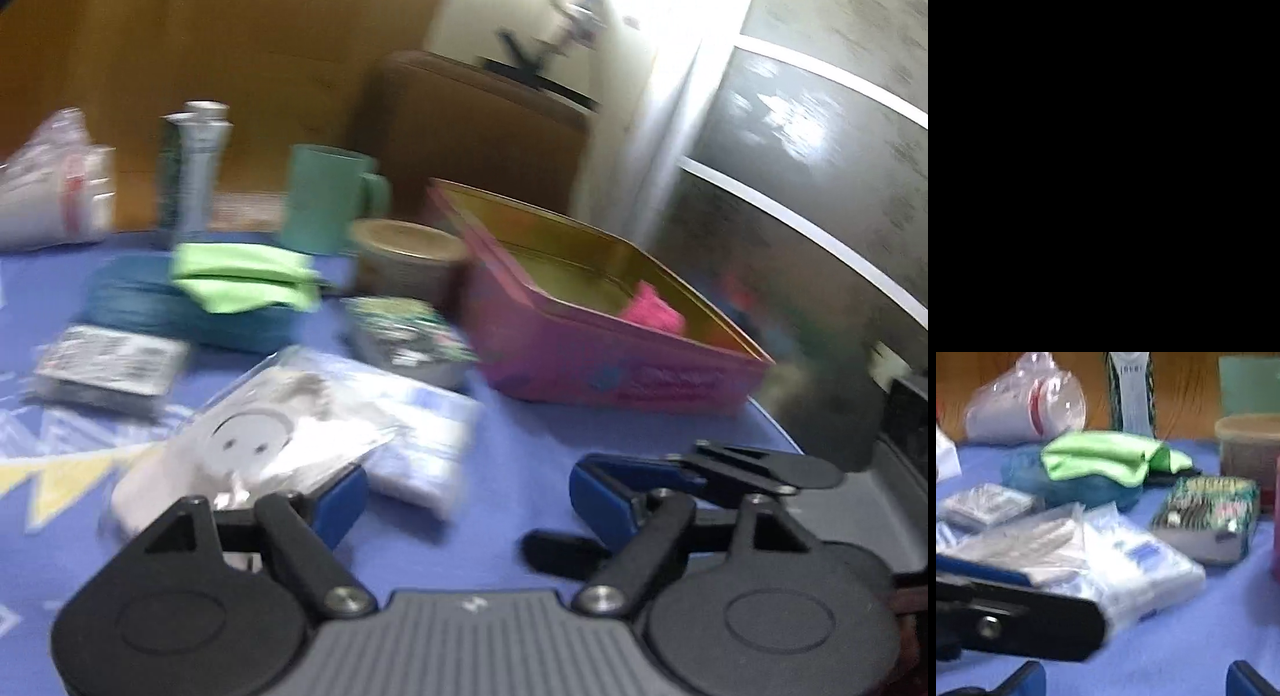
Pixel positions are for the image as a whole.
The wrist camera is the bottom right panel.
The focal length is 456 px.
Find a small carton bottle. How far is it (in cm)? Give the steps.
Location: (1131, 381)
Opposite edges: (1108, 384), (1152, 382)
Span in the image = sqrt((1152 - 1108)^2 + (384 - 382)^2) = 44 px
Physical span ≈ 4.6 cm
Depth = focal length * physical span / span in the image = 456 * 4.6 / 44 = 47.7 cm
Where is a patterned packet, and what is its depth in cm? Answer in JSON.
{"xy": [1208, 518], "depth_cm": 24.4}
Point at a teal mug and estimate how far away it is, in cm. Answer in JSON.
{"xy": [1257, 384], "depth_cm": 39.3}
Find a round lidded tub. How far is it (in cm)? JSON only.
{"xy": [1253, 442], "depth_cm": 27.9}
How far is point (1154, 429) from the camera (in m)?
0.481
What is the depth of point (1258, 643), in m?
0.185
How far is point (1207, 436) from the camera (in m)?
0.506
